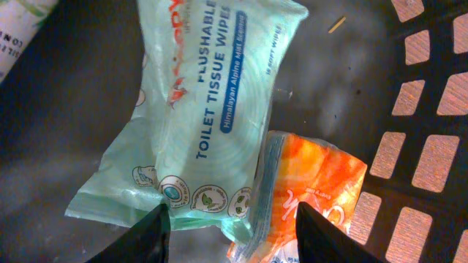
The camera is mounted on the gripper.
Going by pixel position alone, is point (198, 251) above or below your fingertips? Point (198, 251) appears below the fingertips in the picture.
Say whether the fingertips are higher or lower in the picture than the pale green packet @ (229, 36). In the picture, the fingertips appear lower than the pale green packet @ (229, 36).
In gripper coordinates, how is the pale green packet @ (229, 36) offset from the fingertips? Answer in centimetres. The fingertips will meet the pale green packet @ (229, 36) after a gripper-frame move of 0.1 cm left, 6.6 cm up and 1.5 cm forward.
